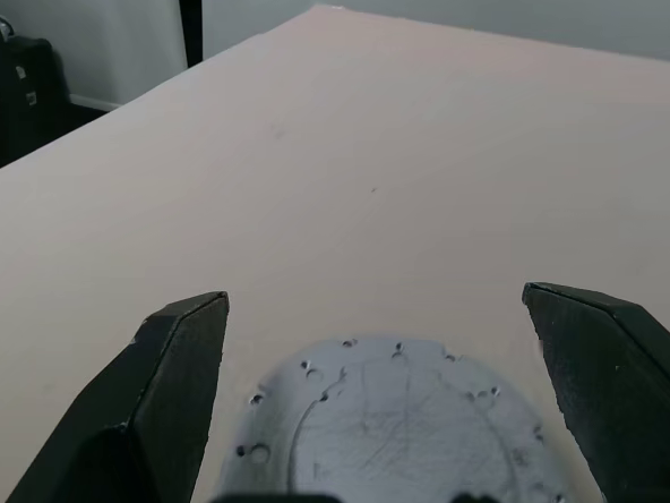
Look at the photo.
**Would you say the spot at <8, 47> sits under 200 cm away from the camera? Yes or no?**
Yes.

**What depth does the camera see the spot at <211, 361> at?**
9.0 cm or so.

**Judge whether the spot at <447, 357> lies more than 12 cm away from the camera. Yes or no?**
Yes.

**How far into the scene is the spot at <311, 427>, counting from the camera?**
Roughly 12.8 cm from the viewpoint.

